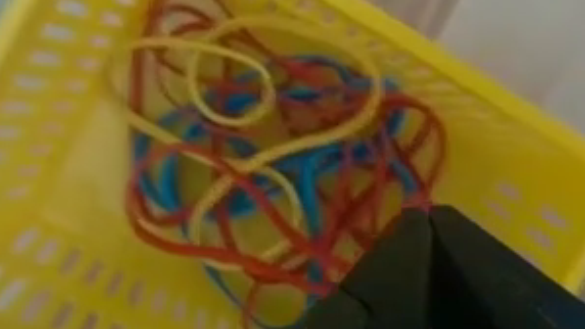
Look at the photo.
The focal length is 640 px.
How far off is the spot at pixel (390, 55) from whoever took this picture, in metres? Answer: 0.160 m
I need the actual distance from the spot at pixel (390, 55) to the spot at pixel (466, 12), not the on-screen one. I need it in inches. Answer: 2.3 in
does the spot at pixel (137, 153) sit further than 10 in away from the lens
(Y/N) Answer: N
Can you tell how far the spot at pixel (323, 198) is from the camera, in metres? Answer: 0.201 m
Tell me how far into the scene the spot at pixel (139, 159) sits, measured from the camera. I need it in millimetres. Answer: 202 mm
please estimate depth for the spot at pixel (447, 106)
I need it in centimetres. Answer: 18.1 cm
